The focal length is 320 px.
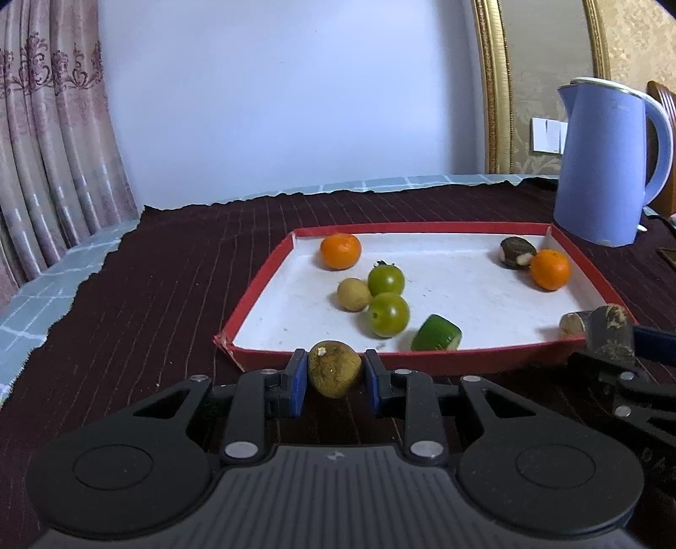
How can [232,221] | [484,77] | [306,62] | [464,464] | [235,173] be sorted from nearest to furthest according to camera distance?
[464,464] < [232,221] < [484,77] < [306,62] < [235,173]

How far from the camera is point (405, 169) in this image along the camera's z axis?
0.856m

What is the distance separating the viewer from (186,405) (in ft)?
0.246

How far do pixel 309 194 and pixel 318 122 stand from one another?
0.359 m

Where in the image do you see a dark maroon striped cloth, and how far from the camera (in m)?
(148, 296), 0.347 m

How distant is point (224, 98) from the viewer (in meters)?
0.797

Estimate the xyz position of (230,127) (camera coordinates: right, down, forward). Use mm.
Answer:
(-318, -470, 846)

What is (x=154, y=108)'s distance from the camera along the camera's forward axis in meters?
0.823

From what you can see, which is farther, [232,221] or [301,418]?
[232,221]

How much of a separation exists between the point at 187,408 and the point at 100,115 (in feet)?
4.239

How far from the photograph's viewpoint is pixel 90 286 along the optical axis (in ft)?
1.274

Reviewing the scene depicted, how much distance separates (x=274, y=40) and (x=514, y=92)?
658 millimetres

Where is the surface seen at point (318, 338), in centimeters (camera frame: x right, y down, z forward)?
(-1.4, 4.7, 25.4)

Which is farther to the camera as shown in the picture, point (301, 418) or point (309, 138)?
point (309, 138)

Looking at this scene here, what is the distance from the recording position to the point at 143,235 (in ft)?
1.799

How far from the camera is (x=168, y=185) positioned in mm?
976

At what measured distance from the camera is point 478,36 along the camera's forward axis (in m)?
0.532

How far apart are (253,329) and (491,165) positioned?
0.726 meters
